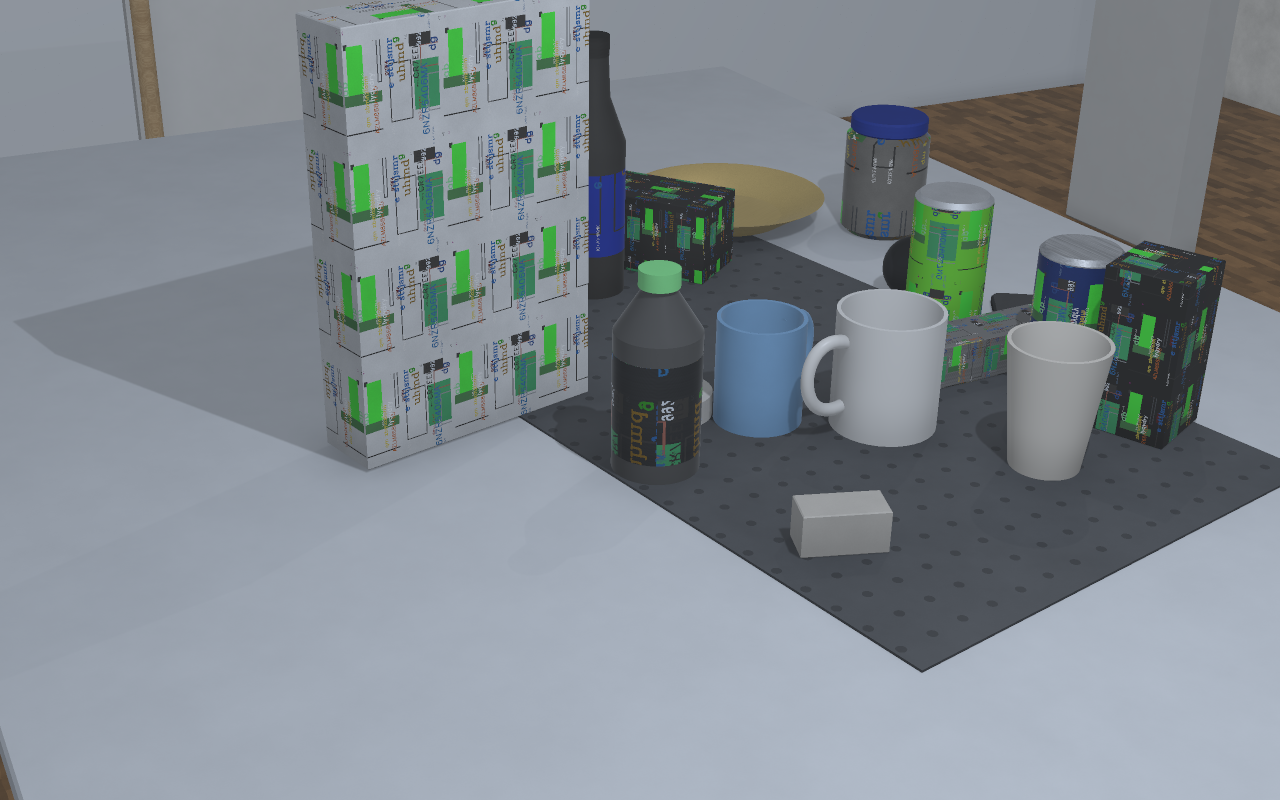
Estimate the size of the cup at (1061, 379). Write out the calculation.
True size ≈ 11.4 cm
Endpoints: (1061, 322), (1061, 479)
Apparent size = 479 − 322 = 157 px
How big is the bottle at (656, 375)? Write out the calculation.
True size ≈ 15.9 cm
Endpoints: (655, 484), (659, 260)
Apparent size = √((659 − 655)² + (484 − 260)²) = 224 px
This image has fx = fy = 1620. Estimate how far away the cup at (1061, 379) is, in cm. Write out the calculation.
Depth = focal length × true size ÷ apparent size = 1620 × 11.4 ÷ 157 = 117.6 cm
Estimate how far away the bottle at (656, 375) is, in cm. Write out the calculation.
Depth = focal length × true size ÷ apparent size = 1620 × 15.9 ÷ 224 = 115.0 cm
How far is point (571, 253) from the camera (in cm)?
122.0
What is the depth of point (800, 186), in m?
1.69
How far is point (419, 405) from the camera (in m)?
1.17
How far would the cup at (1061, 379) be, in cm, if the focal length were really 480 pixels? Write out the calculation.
Depth = focal length × true size ÷ apparent size = 480 × 11.4 ÷ 157 = 34.9 cm
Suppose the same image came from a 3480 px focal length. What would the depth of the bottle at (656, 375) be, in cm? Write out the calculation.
Depth = focal length × true size ÷ apparent size = 3480 × 15.9 ÷ 224 = 247.0 cm
